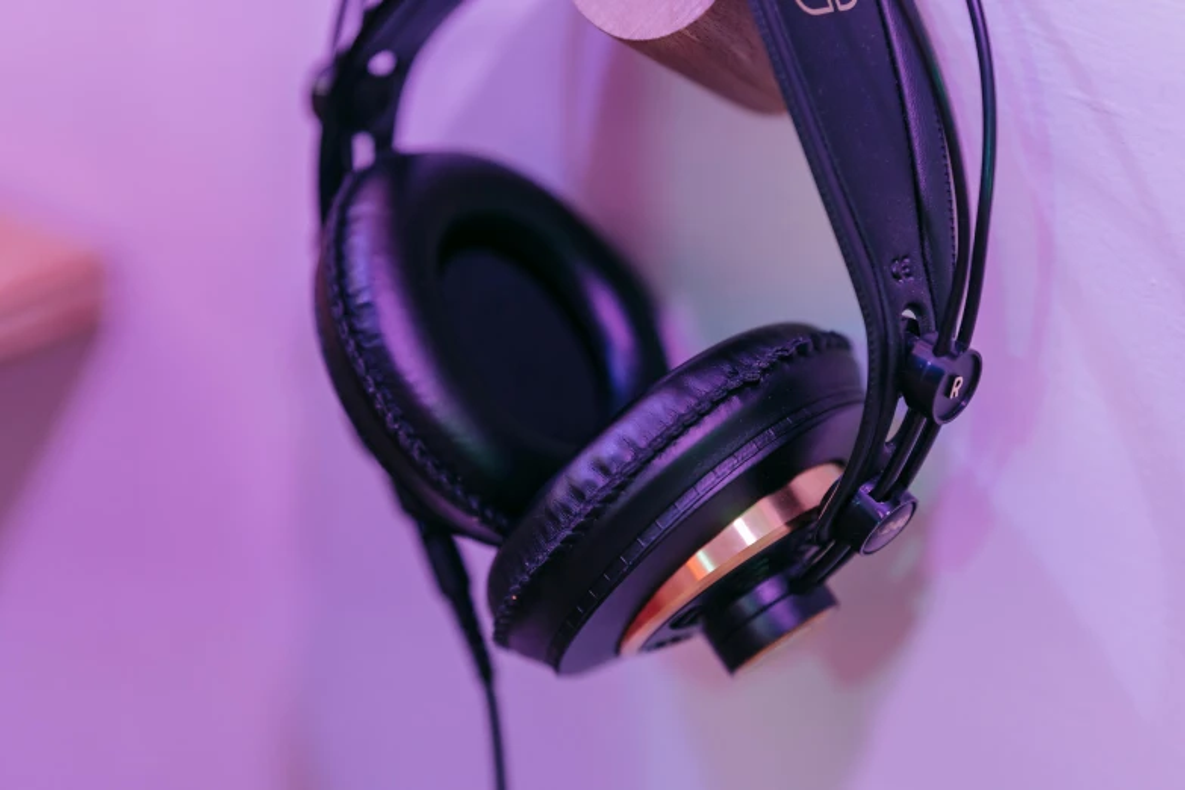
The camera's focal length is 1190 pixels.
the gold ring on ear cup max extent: 66 mm
